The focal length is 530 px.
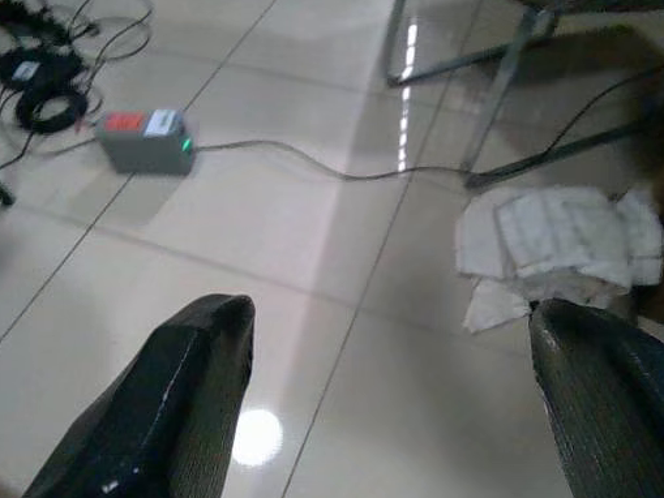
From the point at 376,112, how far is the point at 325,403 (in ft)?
2.123

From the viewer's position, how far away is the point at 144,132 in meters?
0.995

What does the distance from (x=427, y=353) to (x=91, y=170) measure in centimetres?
76.0

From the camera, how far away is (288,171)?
106.5cm

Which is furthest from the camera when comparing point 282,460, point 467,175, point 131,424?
point 467,175

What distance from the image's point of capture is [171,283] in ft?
3.037

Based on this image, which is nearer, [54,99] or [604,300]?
[604,300]

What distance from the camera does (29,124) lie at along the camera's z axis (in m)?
1.163

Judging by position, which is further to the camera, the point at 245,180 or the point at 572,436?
the point at 245,180

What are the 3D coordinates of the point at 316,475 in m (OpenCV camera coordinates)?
(-0.022, 0.323, 0.741)

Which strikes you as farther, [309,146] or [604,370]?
[309,146]

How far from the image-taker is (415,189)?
101.9cm

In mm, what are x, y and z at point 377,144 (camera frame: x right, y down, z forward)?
(95, -216, 1100)

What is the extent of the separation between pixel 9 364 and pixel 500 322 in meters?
0.796

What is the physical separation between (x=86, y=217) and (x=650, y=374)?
42.54 inches

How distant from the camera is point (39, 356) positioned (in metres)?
0.858

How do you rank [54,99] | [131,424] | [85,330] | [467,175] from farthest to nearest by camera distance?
[54,99]
[467,175]
[85,330]
[131,424]

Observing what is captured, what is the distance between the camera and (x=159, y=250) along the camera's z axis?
0.966 metres

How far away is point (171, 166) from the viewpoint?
105.4 centimetres

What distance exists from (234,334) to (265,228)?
2.977 ft

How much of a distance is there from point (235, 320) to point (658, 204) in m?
1.076

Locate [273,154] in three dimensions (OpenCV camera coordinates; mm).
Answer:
(-120, -192, 1093)

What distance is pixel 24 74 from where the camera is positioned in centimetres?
122.9
